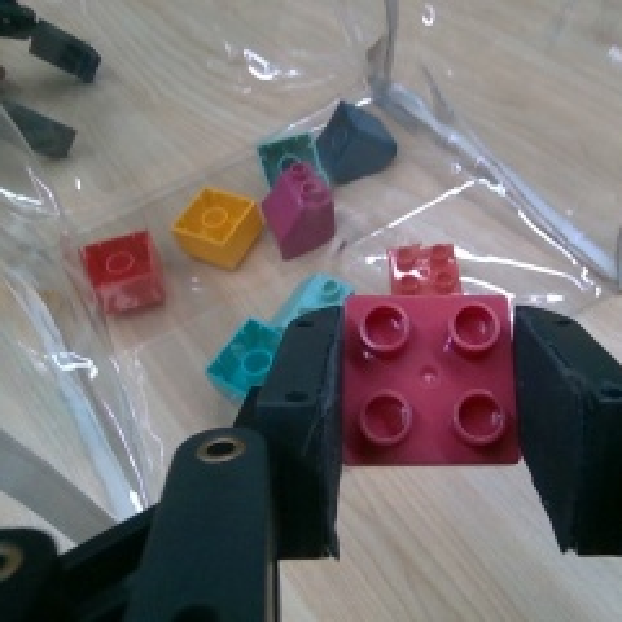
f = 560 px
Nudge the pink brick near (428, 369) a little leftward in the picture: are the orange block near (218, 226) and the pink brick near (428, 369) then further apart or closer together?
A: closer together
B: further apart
A

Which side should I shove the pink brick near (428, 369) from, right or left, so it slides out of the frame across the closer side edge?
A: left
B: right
A

